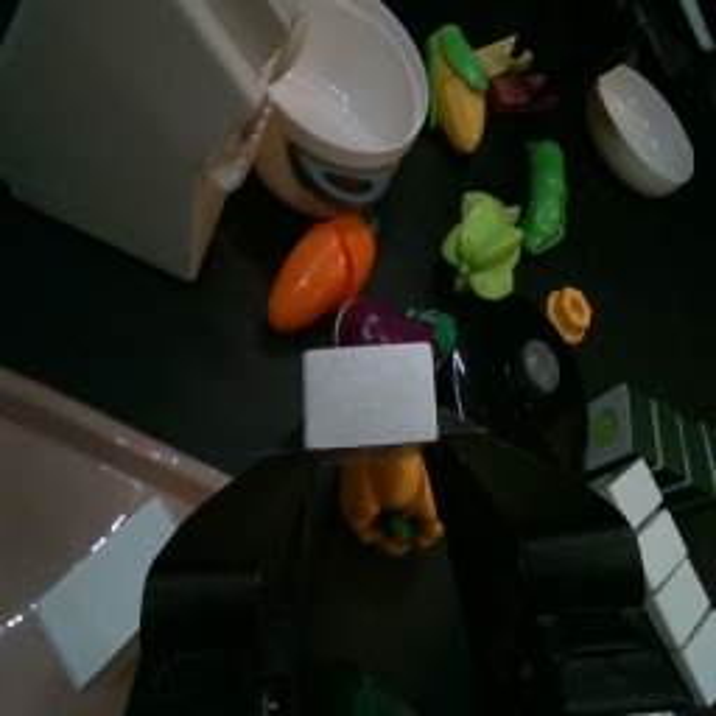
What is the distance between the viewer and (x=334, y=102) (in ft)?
0.94

